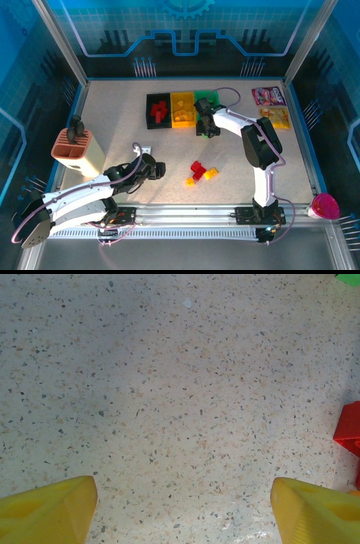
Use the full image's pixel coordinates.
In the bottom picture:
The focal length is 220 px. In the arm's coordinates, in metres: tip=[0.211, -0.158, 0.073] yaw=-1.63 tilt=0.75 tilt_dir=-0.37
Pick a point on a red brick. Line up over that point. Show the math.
Red brick: at (348, 429)
Spot straight below the gripper: (158, 478)
Gap right in the picture ≈ 0.160 m
Gap up in the picture ≈ 0.039 m
Picture right, in the arm's axes = (cos(yaw), sin(yaw)) = (cos(-1.63), sin(-1.63)) = (-0.059, -0.998)
Picture up, in the arm's axes = (-sin(yaw), cos(yaw)) = (0.998, -0.059)
Move = gap right × picture right + gap up × picture up = 0.160 × (-0.059, -0.998) + 0.039 × (0.998, -0.059) = (0.029, -0.162) m
Goal = tip + move = (0.211, -0.158) + (0.029, -0.162) = (0.240, -0.320) m
Length of the move = √(0.029² + (-0.162)²) = 0.165 m
Lined up before moving (within 0.02 m)? 0.165 ≥ 0.02, so no
